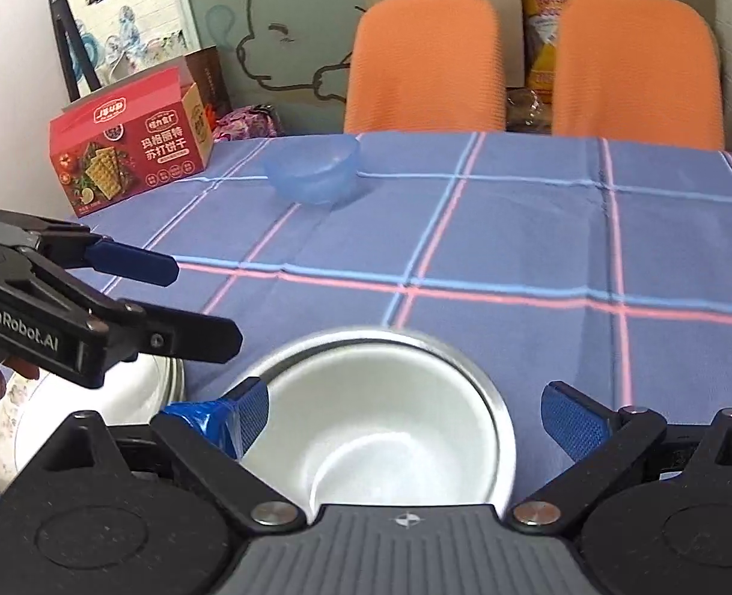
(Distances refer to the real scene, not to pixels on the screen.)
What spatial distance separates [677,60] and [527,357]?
82.7 cm

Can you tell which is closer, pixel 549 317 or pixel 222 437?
pixel 222 437

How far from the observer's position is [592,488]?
60 mm

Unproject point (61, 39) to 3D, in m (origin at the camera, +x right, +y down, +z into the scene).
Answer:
(-0.600, -0.472, 0.603)

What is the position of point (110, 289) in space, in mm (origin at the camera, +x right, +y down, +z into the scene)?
(-264, -5, 409)

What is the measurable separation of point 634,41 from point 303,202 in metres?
0.758

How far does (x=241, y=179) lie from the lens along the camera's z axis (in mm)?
532

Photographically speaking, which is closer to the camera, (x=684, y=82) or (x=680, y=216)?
(x=680, y=216)

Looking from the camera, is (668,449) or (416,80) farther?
(416,80)

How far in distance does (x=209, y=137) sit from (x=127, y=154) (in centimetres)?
14.3

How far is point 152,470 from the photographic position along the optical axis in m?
0.082

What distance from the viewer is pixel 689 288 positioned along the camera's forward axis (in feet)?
0.844

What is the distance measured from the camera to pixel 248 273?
37.6cm

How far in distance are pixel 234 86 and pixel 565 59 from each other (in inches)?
55.21

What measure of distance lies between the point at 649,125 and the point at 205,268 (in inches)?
33.53

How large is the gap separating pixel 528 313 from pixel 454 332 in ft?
0.168

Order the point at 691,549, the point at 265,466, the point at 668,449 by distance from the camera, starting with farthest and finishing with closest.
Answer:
1. the point at 265,466
2. the point at 668,449
3. the point at 691,549

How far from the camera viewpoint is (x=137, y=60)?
5.774ft

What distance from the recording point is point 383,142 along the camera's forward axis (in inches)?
20.78

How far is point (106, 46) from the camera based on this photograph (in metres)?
1.765

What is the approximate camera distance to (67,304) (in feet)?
0.384

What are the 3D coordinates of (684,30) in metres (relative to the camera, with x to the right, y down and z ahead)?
(0.631, -0.536, 0.613)

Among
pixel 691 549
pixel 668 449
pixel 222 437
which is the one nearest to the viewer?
pixel 691 549
